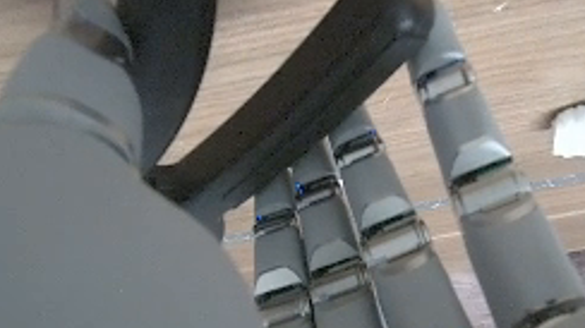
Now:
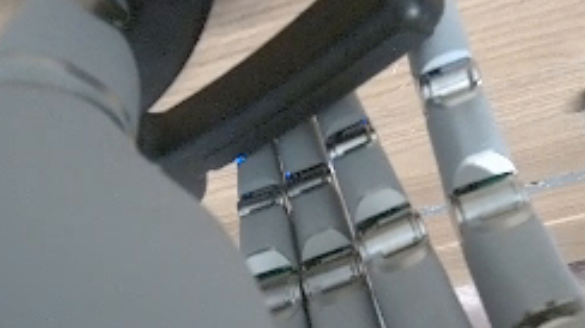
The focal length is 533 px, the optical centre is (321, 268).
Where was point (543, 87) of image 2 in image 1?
[512, 107]
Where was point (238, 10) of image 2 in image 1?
[242, 26]
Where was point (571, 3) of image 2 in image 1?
[545, 38]
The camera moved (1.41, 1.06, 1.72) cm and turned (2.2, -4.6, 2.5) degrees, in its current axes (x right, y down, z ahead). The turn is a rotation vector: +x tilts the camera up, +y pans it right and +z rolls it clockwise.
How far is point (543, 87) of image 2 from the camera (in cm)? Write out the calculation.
In image 1: (512, 107)
Lens distortion: small, but non-square pixels can throw off triangulation
Depth by eye ~ 29.7 cm
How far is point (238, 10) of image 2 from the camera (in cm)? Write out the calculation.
In image 1: (242, 26)
Lens distortion: small, but non-square pixels can throw off triangulation
Depth by eye ~ 21.0 cm
